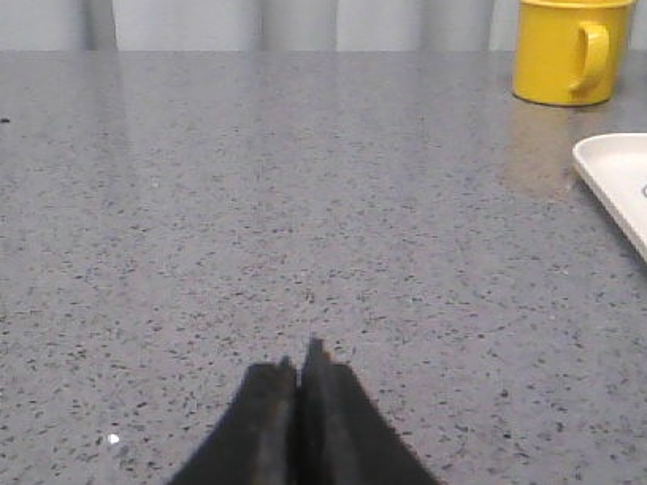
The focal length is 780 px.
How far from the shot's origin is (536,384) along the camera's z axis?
0.25m

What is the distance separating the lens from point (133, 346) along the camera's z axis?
0.27 m

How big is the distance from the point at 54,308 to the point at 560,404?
7.23 inches

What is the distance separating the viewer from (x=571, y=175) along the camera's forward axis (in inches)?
16.55

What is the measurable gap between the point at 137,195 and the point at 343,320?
6.25 inches

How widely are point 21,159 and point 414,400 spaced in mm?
301

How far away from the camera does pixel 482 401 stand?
24.1 cm

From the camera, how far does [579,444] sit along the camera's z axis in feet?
0.73

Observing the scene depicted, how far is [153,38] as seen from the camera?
706 millimetres

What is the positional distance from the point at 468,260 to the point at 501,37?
1.411 ft

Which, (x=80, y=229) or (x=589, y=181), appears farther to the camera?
(x=589, y=181)

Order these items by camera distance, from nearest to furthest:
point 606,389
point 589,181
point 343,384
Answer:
point 343,384, point 606,389, point 589,181

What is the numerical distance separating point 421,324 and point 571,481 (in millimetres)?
85

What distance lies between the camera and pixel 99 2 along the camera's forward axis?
71.7 centimetres

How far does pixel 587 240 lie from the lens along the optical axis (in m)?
0.35

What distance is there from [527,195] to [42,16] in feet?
1.63

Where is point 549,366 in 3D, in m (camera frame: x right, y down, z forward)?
(0.074, 0.041, 0.258)

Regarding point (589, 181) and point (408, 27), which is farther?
point (408, 27)

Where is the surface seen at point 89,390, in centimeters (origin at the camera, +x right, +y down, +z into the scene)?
(-7.4, 4.7, 24.6)

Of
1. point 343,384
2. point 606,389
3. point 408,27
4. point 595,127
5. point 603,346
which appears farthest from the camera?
point 408,27

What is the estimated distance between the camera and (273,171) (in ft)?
1.40

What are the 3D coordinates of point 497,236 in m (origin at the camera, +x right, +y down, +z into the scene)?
(0.077, -0.002, 0.348)

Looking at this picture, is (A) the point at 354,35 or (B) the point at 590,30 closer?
(B) the point at 590,30
